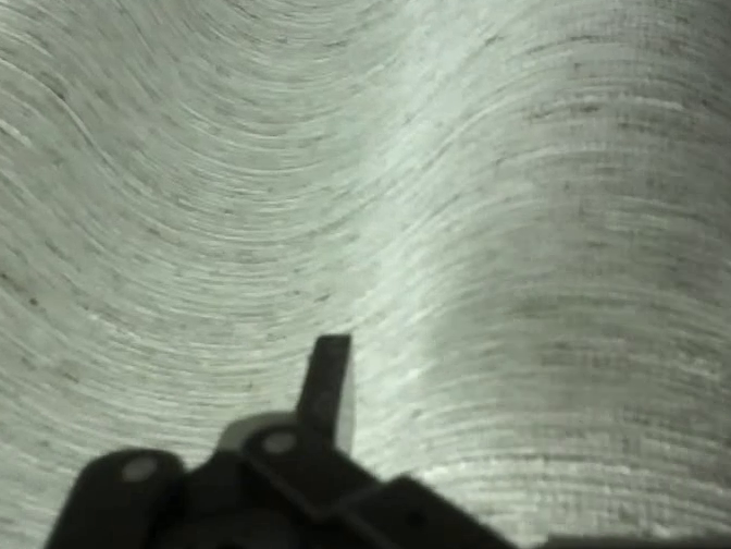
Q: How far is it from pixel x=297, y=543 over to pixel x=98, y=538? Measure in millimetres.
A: 25 millimeters
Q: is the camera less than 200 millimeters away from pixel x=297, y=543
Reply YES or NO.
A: YES
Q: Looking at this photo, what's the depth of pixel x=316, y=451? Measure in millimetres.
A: 115 millimeters
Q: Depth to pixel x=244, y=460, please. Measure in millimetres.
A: 113 millimeters
